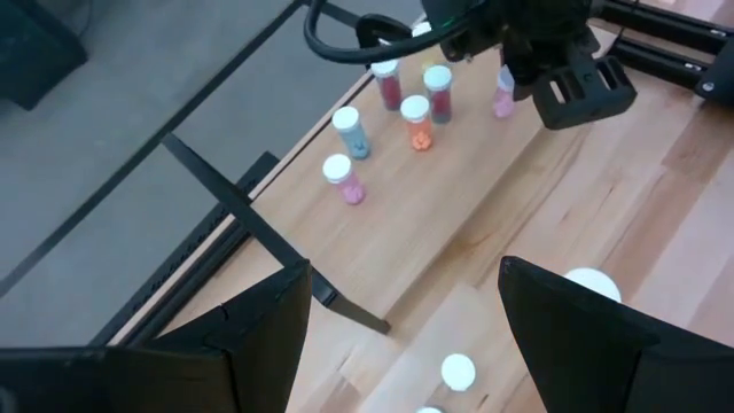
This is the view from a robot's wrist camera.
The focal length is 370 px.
For alignment with the pink medicine bottle @ 340,176, the direction of travel is left.
For alignment with the white cap @ 414,107, the direction of travel is right.
Seen from the hand camera, aiming at the white cap @ 414,107 calls for a shift up.
Looking down the gripper's axis, the fingertips are behind the pink medicine bottle @ 340,176 by 9.0 inches.
The forward distance from the fingertips along the gripper's axis to the white cap @ 414,107 is 10.3 inches.
